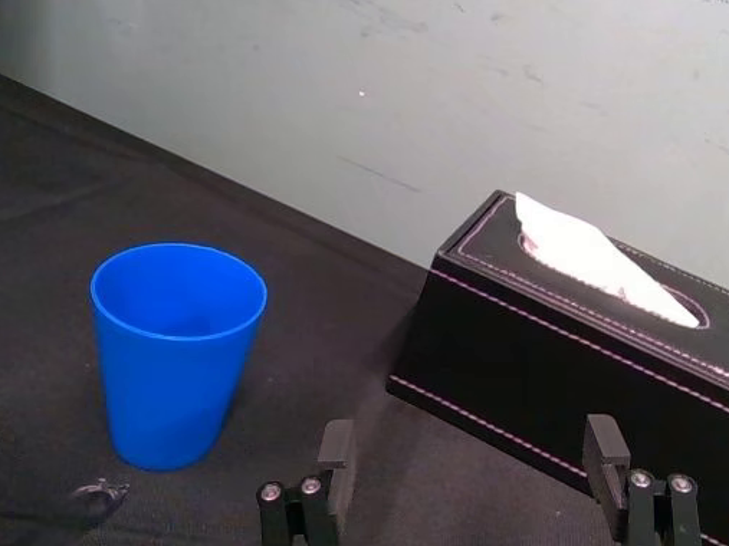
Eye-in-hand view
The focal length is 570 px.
Measured from the camera, the blue cup located at x=177, y=348 is 197 millimeters away.
A ruler laid along the blue cup located at x=177, y=348 would read about 95 millimeters.
In reality, the blue cup located at x=177, y=348 is 56 millimeters wide.
